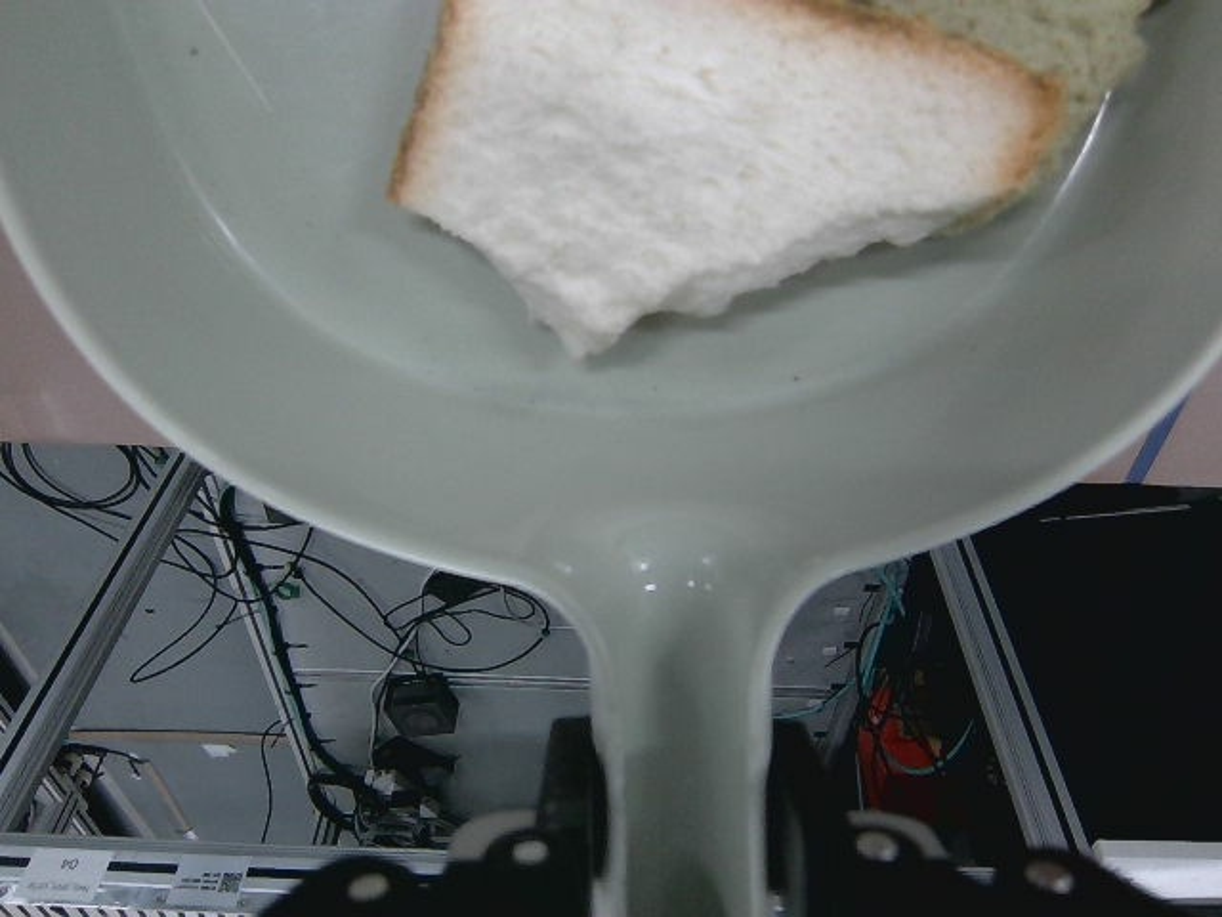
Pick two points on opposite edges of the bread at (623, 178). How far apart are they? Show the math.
True size ≈ 12.3 cm
Endpoints: (392, 178), (1033, 178)
Size in the image = 1033 - 392 = 641 px
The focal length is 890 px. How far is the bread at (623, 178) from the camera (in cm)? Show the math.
Depth = focal length × true size / size in the image = 890 × 12.3 / 641 = 17.1 cm
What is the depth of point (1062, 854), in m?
0.107
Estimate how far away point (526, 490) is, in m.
0.159
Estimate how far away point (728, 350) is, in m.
0.185
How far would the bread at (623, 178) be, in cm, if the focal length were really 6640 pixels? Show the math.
Depth = focal length × true size / size in the image = 6640 × 12.3 / 641 = 127.4 cm
